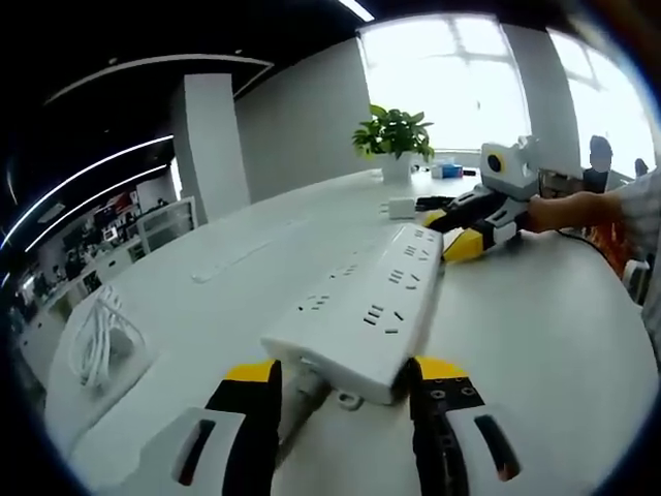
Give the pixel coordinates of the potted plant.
(392,134)
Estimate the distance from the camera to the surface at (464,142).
174.7 cm
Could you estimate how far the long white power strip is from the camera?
13.8 cm
